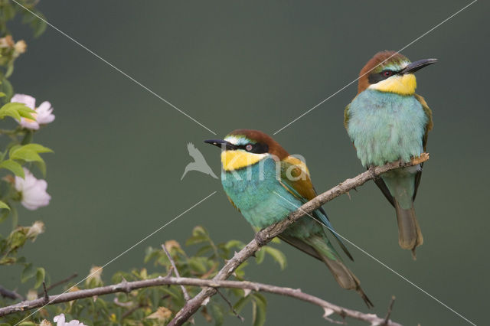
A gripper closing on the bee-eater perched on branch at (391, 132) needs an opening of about 90 millimetres.
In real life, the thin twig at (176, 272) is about 57 millimetres long.
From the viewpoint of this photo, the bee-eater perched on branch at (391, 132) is 1083 millimetres away.
